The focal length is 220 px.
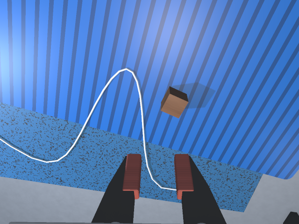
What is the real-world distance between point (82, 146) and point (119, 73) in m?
0.17

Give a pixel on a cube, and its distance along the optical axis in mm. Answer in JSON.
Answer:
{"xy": [174, 102], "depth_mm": 330}

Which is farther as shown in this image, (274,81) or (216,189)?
(216,189)

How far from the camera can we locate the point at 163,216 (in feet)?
6.11

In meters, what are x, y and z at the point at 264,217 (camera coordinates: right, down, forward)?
(0.945, 0.868, 1.782)

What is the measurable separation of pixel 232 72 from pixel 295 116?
13.8cm

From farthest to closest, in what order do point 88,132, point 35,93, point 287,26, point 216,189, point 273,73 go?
point 216,189 → point 88,132 → point 35,93 → point 273,73 → point 287,26

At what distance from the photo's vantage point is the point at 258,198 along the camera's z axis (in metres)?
1.69

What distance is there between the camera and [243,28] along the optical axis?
30.5 centimetres

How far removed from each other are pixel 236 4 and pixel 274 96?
0.16 meters

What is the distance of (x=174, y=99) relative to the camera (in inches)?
12.92

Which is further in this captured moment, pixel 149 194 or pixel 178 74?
pixel 149 194

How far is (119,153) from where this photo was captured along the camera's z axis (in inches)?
16.74

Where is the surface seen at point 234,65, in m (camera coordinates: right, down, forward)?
(0.129, -0.071, 0.330)

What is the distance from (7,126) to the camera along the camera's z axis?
413 mm

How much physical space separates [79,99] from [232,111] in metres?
0.26

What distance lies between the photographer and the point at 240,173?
42.8cm

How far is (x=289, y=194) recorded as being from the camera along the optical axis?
1.65 metres
